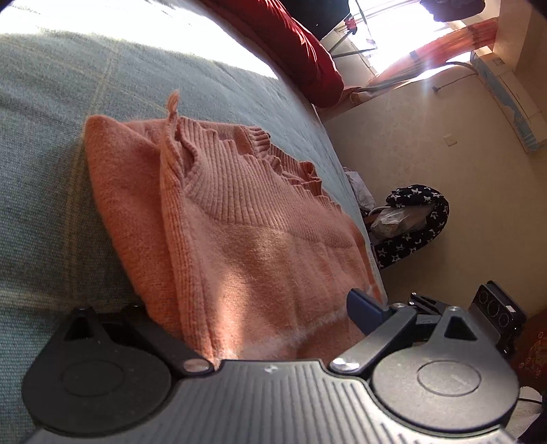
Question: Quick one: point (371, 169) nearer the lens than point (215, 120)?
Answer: No

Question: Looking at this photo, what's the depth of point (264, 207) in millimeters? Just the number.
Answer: 168

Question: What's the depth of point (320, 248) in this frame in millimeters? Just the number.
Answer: 233

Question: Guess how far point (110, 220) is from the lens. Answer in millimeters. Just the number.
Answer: 94

